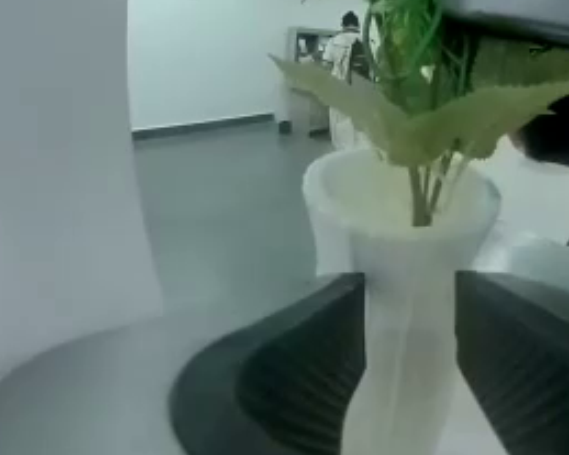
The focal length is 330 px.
If you measured from the camera, would the surface at 225,130 or the surface at 110,20 be closer? -> The surface at 110,20
Next, the distance between the surface at 251,271 and the surface at 214,31. (Unit: metres) -> 2.35 meters
Could you work out the distance between the surface at 110,20 and the surface at 187,168? (Unit: metres) -> 2.47 meters
Give me the range from the camera to the surface at 214,31. (Unit: metres) -> 2.84 meters
Based on this photo, what's the distance between the surface at 222,227 and the surface at 225,130? (Unit: metres) -> 1.72 meters
What's the distance from my viewpoint to the surface at 222,227? (Unit: metres) -> 1.97 meters
Where along the depth axis is the surface at 220,148, counting from the camera? (Unit: metres) -> 2.97 meters
